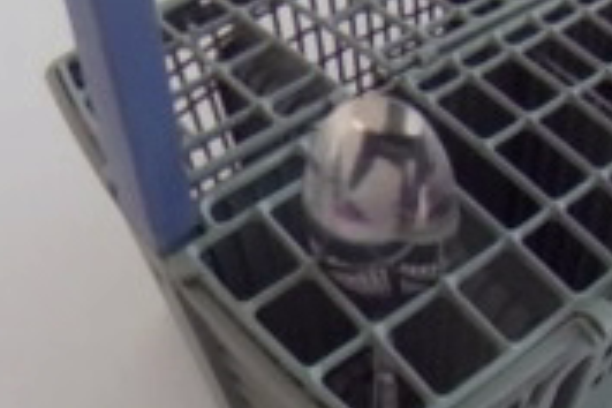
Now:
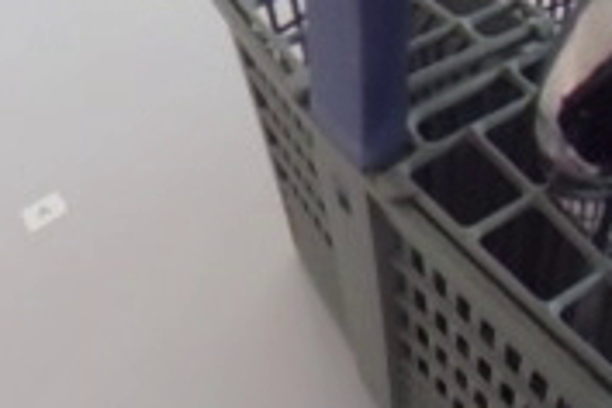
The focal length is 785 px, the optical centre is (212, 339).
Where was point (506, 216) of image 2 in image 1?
[281, 288]
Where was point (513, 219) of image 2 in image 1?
[288, 291]
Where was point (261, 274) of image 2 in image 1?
[138, 325]
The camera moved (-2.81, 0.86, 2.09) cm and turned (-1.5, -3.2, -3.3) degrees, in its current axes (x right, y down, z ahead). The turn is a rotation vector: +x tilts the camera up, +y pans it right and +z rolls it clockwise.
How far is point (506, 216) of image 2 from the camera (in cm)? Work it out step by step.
In image 1: (281, 288)
Lens distortion: too large to triangulate
Depth ≈ 13.1 cm
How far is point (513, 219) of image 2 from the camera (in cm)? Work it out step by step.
In image 1: (288, 291)
Lens distortion: too large to triangulate
Depth ≈ 13.1 cm
